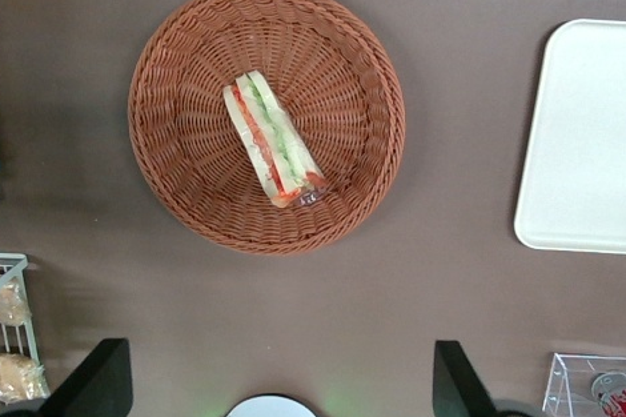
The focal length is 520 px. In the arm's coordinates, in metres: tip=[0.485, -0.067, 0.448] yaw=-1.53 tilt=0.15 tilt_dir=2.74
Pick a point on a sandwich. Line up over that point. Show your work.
Sandwich: at (272, 140)
Spot straight below the gripper: (335, 114)
Offset right in the picture ≈ -0.060 m
Offset up in the picture ≈ -0.013 m
Picture right, in the arm's axes = (cos(yaw), sin(yaw)) = (cos(-1.53), sin(-1.53)) = (0.041, -0.999)
Picture up, in the arm's axes = (-sin(yaw), cos(yaw)) = (0.999, 0.041)
Move = offset right · picture right + offset up · picture up = -0.060 · (0.041, -0.999) + (-0.013) · (0.999, 0.041) = (-0.015, 0.059) m
Target = tip + move = (0.485, -0.067) + (-0.015, 0.059) = (0.470, -0.008) m
Distance to move = √((-0.015)² + 0.059²) = 0.061 m
Lined up to begin with (within 0.02 m)? 0.061 ≥ 0.02, so no
